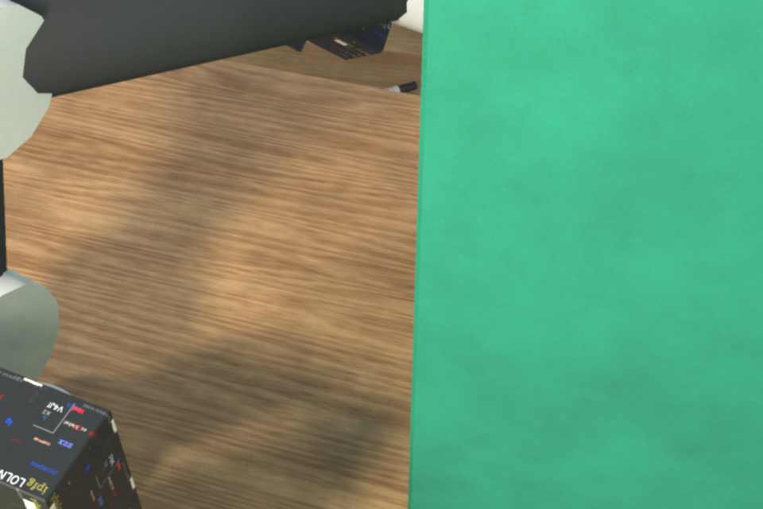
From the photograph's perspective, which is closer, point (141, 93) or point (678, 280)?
point (678, 280)

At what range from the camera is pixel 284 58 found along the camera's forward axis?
230.1 cm

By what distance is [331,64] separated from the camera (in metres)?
2.287

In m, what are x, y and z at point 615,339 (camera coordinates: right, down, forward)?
(0.098, 0.035, 0.471)

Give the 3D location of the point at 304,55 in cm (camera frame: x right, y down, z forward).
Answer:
(-15.9, -40.7, 230.7)

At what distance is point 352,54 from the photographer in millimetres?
1043

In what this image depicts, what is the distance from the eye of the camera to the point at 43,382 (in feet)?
3.009

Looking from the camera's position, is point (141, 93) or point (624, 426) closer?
point (624, 426)

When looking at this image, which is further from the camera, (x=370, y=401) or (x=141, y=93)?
(x=141, y=93)

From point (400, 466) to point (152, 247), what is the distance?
32.9 centimetres

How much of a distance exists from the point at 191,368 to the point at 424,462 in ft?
1.399

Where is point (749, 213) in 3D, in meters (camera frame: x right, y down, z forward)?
(0.131, -0.015, 0.402)

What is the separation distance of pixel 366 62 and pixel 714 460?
6.069ft

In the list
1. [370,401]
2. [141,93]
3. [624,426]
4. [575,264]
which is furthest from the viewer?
[141,93]

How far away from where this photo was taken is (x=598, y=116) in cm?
38.8

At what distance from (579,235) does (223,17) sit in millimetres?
355

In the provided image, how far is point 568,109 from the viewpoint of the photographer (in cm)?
38.9

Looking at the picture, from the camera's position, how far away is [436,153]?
1.377 ft

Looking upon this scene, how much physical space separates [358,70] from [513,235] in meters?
1.872

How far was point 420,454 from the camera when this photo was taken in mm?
577

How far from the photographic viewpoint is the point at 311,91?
3.965 feet

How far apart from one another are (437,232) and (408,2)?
369mm

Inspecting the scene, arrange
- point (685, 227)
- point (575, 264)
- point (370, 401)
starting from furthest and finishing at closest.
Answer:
point (370, 401) > point (575, 264) > point (685, 227)
